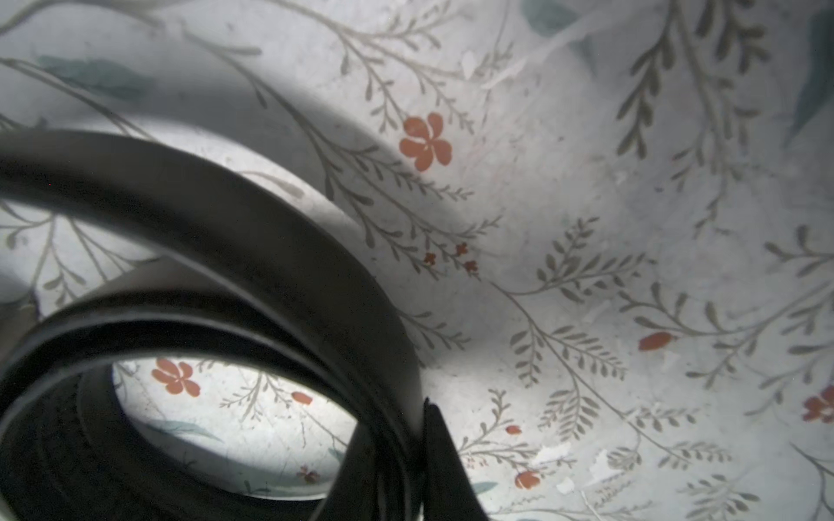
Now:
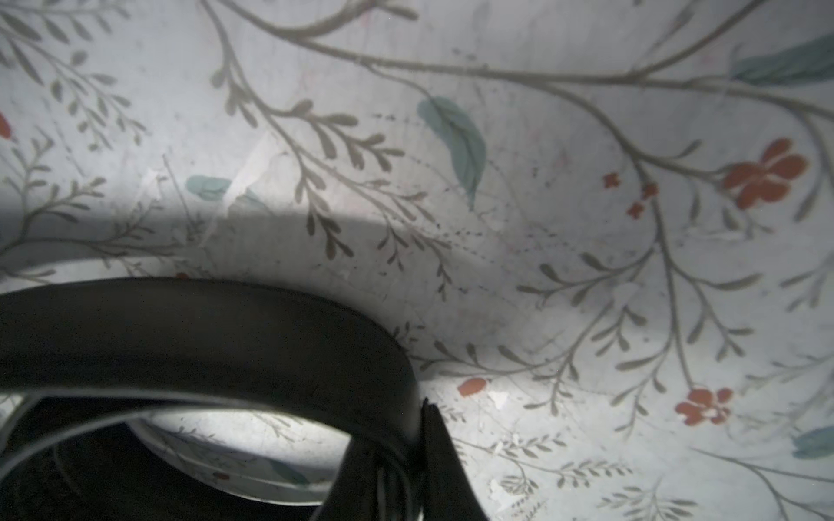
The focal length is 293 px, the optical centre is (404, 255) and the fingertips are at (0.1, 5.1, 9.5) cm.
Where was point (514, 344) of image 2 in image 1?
[721, 303]
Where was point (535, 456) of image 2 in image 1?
[660, 429]
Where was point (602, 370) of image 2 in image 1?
[776, 350]
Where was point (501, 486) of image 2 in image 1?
[608, 457]
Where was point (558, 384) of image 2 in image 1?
[731, 356]
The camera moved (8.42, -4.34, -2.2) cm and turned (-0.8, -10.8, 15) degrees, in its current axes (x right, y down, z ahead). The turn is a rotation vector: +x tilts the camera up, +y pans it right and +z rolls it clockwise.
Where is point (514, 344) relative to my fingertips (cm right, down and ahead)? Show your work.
In image 1: (721, 303)
Lens distortion: small
Corrected for the turn = (721, 303) rotated by (0.8, 10.8, -15) degrees = (875, 196)
Disparity in x = 875 - 514 = 361 px
Pixels from centre = 875 - 404 = 471 px
Depth = (focal length * move right - pixels from centre * move ahead) / disparity = (293 * 8.42 - 471 * (-2.2)) / 361 = (2467.06 - (-1036.2)) / 361 = 3503.26 / 361 = 9.7 cm
Right of the camera ~ 3.6 cm
Down from the camera ~ 2.8 cm
From the fingertips = (right, down, depth) - fingertips = (3.6, 2.8, 9.7) - (0.1, 5.1, 9.5) = (3.5, -2.3, 0.2) cm
Would closing now pinch that exact spot? no
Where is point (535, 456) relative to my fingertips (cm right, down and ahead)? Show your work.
In image 1: (660, 429)
Lens distortion: small
Corrected for the turn = (660, 429) rotated by (0.8, 10.8, -15) degrees = (824, 367)
Disparity in x = 824 - 535 = 289 px
Pixels from centre = 824 - 404 = 420 px
Depth = (focal length * move right - pixels from centre * move ahead) / disparity = (293 * 8.42 - 420 * (-2.2)) / 289 = (2467.06 - (-924)) / 289 = 3391.06 / 289 = 11.7 cm
Right of the camera ~ 5.3 cm
Down from the camera ~ 7.5 cm
From the fingertips = (right, down, depth) - fingertips = (5.3, 7.5, 11.7) - (0.1, 5.1, 9.5) = (5.2, 2.4, 2.2) cm
Would closing now pinch that exact spot? no
